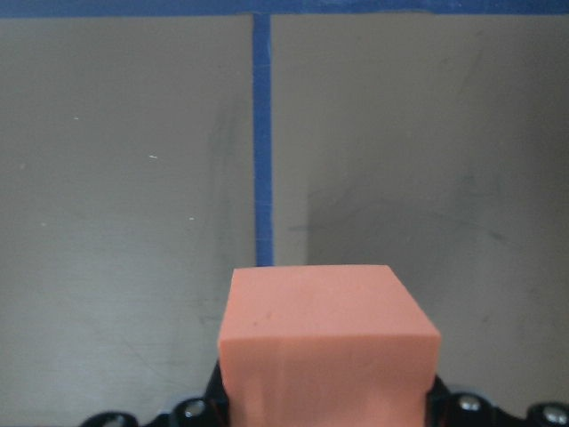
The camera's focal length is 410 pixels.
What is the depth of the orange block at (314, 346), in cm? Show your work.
True size: about 6.0 cm
Endpoints: (219, 346), (438, 346)
Size in the image = 438 - 219 = 219 px
Depth = focal length * true size / size in the image = 410 * 6.0 / 219 = 11.2 cm
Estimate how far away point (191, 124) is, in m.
0.225
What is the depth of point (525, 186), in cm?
22.8
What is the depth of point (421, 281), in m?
0.233
